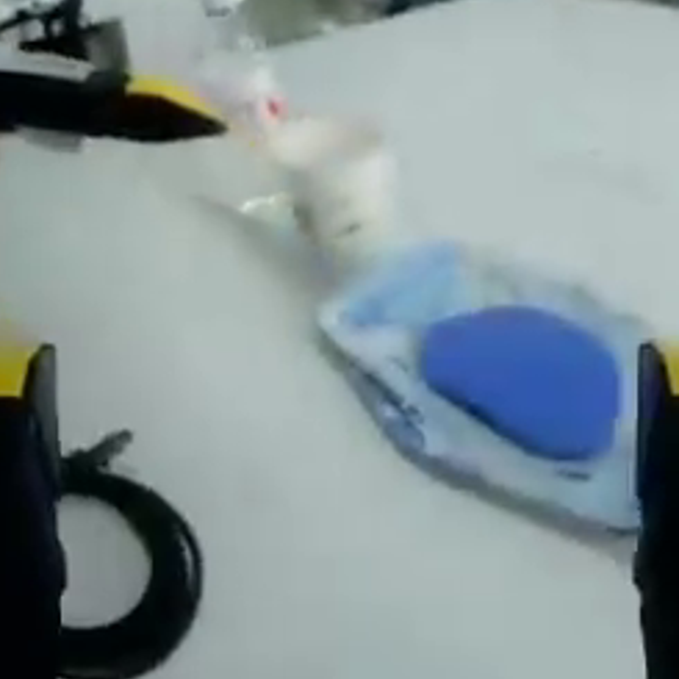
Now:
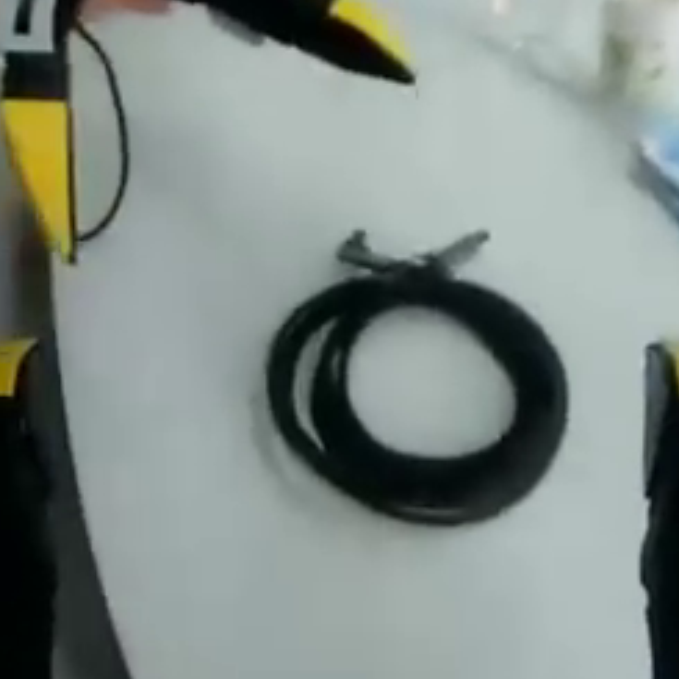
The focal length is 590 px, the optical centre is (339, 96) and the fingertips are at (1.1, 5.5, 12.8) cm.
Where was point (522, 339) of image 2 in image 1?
[158, 528]
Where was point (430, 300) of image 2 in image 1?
[85, 489]
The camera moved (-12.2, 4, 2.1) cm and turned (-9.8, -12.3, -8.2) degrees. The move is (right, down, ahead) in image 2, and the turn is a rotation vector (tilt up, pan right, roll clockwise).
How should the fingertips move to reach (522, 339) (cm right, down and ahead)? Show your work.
Same point in image 1: (158, 528)
Lens distortion: too large to triangulate
Estimated depth ~ 20.3 cm
Right of the camera ~ 6.9 cm
Down from the camera ~ 9.3 cm
Offset = (right, down, depth) - fingertips = (6.9, 9.3, 20.3) - (1.1, 5.5, 12.8) = (5.8, 3.8, 7.5) cm
Between the fingers? no
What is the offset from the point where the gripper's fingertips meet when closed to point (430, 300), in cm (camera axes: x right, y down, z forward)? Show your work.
Same point in image 1: (85, 489)
Lens distortion: too large to triangulate
Estimated depth ~ 22.5 cm
Right of the camera ~ 3.7 cm
Down from the camera ~ 8.2 cm
Offset = (right, down, depth) - fingertips = (3.7, 8.2, 22.5) - (1.1, 5.5, 12.8) = (2.6, 2.7, 9.7) cm
Between the fingers? no
